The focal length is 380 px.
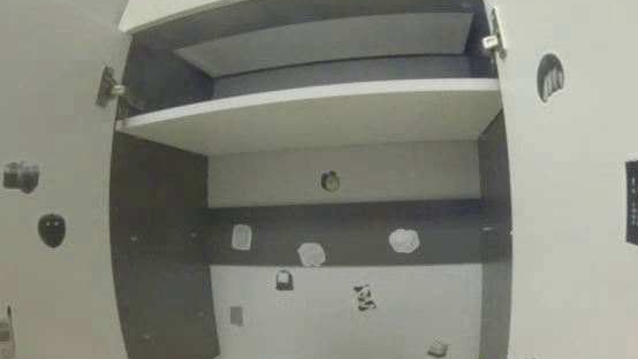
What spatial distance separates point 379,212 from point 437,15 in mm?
371

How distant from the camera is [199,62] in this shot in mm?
608

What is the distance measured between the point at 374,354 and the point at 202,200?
1.489ft

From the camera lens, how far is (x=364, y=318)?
604mm

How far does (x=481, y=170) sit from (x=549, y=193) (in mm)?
333

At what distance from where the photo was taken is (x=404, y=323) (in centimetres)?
58.8

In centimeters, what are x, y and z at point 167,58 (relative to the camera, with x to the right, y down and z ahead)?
(-25.6, -23.5, 55.5)

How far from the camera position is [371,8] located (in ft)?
1.432

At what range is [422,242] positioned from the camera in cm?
59.5

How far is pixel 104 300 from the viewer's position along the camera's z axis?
41.2cm

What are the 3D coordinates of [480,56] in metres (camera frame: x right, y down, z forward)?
(0.217, -0.202, 0.457)

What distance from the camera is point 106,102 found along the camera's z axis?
0.438m

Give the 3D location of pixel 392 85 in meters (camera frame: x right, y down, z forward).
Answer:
(0.072, -0.111, 0.364)

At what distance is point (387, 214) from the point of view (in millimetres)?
613

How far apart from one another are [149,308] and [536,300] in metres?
0.523

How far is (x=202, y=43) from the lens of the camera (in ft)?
1.740

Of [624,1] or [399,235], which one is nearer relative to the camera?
[624,1]

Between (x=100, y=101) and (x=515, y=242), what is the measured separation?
535mm

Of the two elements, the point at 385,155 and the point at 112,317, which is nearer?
the point at 112,317

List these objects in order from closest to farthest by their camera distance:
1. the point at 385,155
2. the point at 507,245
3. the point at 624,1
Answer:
the point at 624,1 < the point at 507,245 < the point at 385,155

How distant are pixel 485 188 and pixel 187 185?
496 mm

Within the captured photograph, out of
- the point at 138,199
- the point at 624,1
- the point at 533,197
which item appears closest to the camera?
the point at 624,1

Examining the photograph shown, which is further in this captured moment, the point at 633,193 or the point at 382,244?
the point at 382,244
